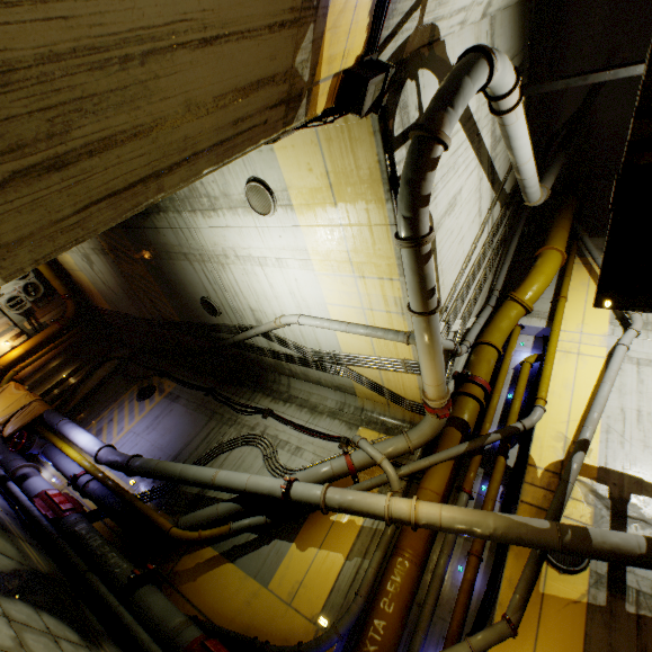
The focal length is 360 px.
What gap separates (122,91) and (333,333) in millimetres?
7702

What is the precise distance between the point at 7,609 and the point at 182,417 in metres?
8.50

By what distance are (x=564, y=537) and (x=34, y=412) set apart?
54.7ft

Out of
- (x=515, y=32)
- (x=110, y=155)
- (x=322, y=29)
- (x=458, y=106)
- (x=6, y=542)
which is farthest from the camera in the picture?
(x=515, y=32)

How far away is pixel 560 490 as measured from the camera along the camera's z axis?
741 centimetres

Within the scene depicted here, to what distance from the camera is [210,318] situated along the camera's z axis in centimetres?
1279

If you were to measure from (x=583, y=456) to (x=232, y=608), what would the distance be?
328 inches

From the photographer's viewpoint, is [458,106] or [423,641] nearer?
[458,106]

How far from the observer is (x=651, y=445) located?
8.01 m

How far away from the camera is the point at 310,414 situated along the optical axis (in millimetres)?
11443

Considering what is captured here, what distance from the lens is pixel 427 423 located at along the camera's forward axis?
8.82m

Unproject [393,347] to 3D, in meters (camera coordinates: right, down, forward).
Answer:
(1.63, 0.51, 8.62)

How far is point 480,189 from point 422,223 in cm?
593

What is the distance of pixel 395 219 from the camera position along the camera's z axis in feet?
20.9

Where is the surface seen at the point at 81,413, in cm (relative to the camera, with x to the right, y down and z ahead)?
(-993, 357, 1481)

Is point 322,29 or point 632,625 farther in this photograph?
point 632,625

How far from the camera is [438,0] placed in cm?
540

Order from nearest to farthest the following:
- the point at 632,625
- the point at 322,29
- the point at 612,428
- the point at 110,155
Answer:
the point at 110,155, the point at 322,29, the point at 632,625, the point at 612,428

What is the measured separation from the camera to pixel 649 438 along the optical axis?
26.7 feet

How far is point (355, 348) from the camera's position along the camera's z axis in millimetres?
9452

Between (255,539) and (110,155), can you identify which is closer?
(110,155)

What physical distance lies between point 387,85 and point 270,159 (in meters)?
2.99

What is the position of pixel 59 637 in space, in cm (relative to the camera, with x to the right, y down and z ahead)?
(-357, 418, 489)
